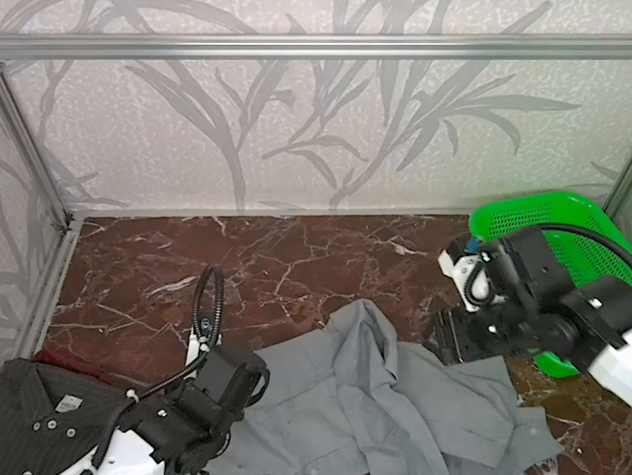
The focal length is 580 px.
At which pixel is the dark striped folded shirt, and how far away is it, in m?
(19, 409), 0.887 m
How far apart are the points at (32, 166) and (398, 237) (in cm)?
75.4
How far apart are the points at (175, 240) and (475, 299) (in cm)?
72.7
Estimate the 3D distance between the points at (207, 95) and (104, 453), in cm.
72.7
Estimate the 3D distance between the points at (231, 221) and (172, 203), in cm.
14.9
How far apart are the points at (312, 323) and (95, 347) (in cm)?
39.7
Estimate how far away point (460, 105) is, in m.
1.095
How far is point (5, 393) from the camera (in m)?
0.903
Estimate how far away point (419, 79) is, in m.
1.052
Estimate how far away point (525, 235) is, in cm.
57.6
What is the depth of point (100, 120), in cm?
110.4
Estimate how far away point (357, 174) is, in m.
1.223
